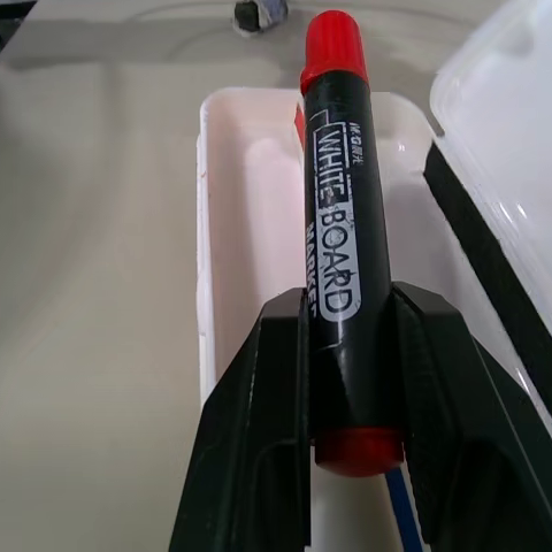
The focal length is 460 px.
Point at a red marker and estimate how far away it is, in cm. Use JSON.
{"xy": [337, 220], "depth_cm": 9.7}
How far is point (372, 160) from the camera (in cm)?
11.0
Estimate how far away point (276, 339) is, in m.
0.073
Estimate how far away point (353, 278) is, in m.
0.088
